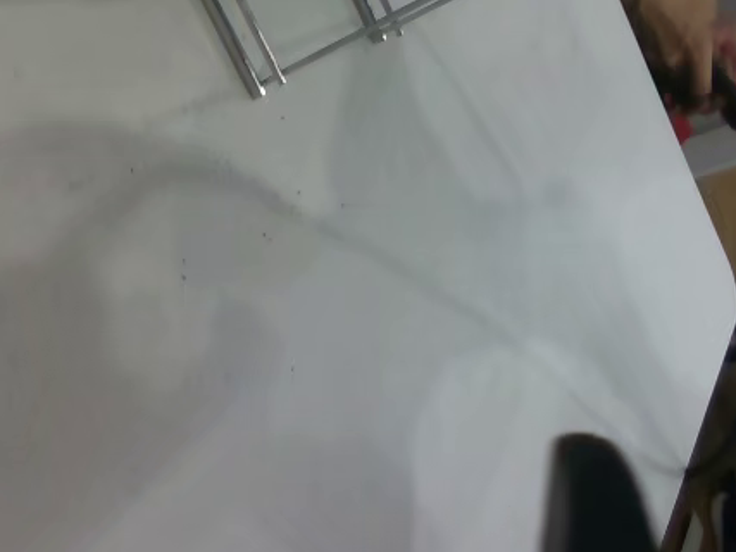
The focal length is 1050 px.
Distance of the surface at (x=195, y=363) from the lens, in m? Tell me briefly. Roughly 0.28 meters from the viewpoint.
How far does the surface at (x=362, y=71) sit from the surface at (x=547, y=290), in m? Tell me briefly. approx 0.13 meters
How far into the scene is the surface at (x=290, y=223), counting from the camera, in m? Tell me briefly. Close to 0.32 meters.
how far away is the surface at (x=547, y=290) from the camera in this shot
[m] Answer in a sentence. That's 0.45 meters.
